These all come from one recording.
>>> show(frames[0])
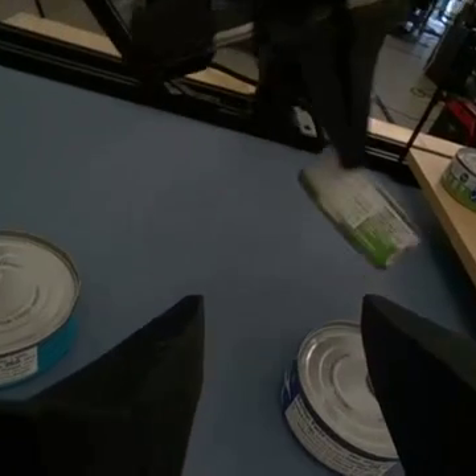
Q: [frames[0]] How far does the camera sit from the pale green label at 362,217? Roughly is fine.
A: 23 cm
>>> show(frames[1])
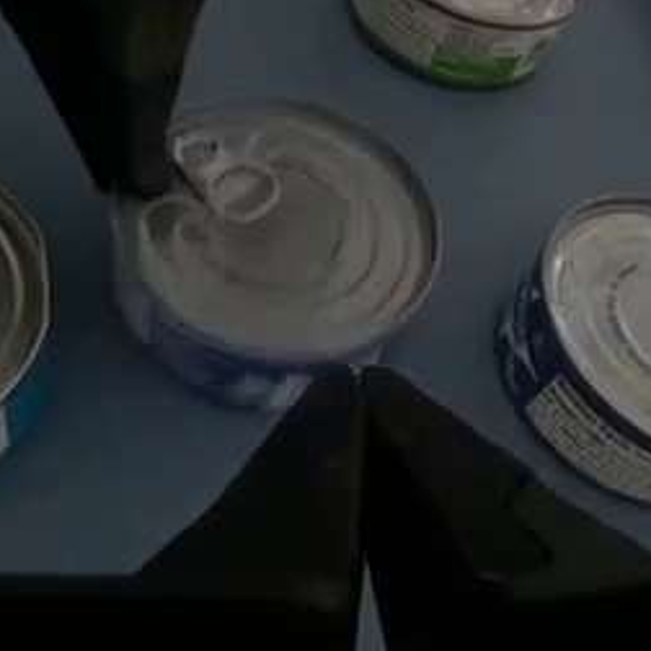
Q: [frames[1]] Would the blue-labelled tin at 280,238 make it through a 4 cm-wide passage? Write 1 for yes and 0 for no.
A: 0
